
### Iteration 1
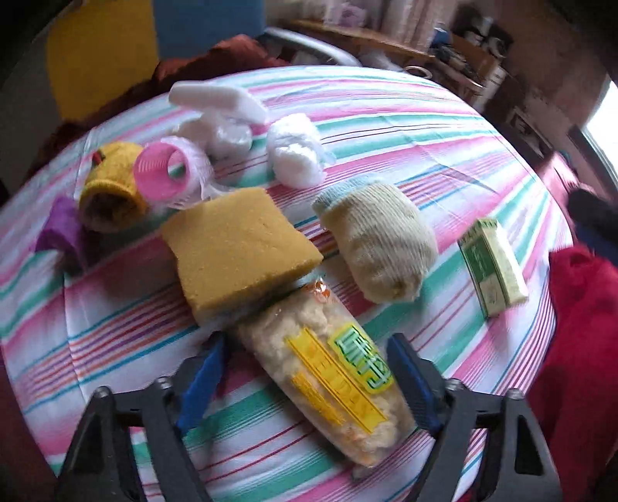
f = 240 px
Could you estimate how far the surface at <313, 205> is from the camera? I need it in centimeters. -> 13.9 centimetres
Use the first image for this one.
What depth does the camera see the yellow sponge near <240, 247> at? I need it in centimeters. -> 10.6 centimetres
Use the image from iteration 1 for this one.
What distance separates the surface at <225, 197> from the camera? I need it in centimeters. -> 11.7 centimetres

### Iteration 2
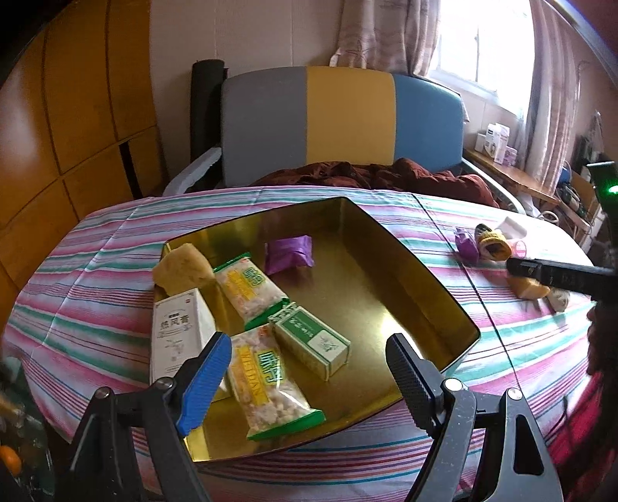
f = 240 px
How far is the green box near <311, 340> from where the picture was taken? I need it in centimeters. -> 19.1 centimetres
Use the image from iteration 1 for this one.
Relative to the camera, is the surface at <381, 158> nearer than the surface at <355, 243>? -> nope
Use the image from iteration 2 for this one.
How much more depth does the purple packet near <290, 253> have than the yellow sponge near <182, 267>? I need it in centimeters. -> 6.0 centimetres
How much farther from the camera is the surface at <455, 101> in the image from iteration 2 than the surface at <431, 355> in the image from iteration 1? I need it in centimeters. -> 62.1 centimetres
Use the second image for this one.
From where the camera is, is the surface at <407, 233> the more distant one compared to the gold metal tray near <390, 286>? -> yep
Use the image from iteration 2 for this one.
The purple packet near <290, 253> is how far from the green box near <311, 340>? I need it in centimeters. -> 13.0 centimetres
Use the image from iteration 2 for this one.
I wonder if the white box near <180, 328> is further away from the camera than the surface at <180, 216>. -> nope
